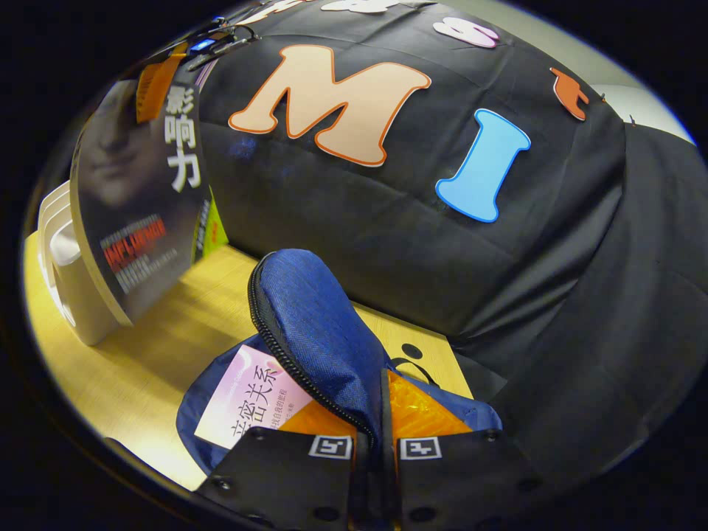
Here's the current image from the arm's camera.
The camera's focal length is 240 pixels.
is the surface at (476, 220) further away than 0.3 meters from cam yes
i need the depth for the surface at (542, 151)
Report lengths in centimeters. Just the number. 38.8
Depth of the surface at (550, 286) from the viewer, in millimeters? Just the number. 517
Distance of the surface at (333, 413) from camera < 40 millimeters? no
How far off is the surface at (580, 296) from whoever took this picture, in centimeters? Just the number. 48.4
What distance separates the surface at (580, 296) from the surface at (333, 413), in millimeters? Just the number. 827
